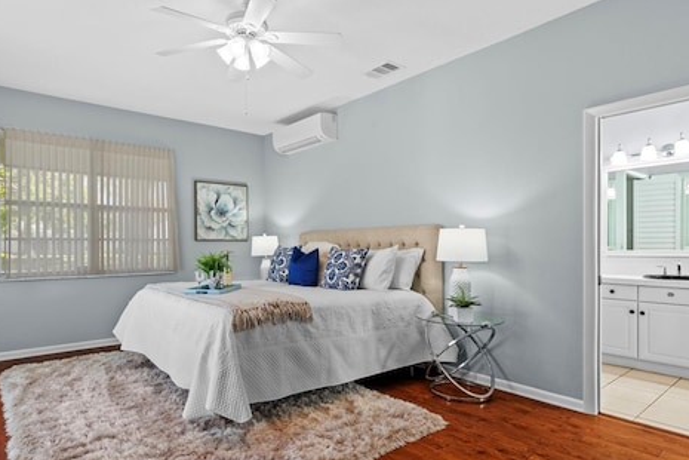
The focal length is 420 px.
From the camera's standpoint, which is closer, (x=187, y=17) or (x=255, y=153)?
(x=187, y=17)

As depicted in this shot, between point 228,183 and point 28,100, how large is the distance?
2381 millimetres

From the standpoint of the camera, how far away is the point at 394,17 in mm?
3058

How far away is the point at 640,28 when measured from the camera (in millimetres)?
2862

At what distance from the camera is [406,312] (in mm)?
3467

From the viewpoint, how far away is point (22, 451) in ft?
6.60

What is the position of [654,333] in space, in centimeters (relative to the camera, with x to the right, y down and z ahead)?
(261, 89, 385)

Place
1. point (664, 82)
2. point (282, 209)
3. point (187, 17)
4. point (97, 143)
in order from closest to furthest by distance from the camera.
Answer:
point (187, 17) < point (664, 82) < point (97, 143) < point (282, 209)

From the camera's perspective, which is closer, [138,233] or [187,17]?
[187,17]

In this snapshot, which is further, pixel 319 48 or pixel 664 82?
pixel 319 48

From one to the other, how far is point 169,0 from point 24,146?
8.34 ft

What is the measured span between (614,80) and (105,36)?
3.54m

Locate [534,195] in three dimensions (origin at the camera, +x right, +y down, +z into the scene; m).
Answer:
(1.37, -0.24, 3.30)

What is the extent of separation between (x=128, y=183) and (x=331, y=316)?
123 inches

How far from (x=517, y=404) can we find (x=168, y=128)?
184 inches

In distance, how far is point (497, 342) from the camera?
342cm

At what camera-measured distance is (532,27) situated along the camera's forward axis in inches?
131

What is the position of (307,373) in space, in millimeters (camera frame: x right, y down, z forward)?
(-262, 978, 2801)

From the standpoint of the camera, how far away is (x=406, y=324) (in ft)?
11.3

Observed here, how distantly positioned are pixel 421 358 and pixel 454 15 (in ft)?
8.44

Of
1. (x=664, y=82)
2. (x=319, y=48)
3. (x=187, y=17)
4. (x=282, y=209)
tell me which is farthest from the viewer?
(x=282, y=209)

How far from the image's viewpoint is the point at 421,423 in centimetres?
260

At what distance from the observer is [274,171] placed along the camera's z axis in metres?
5.89
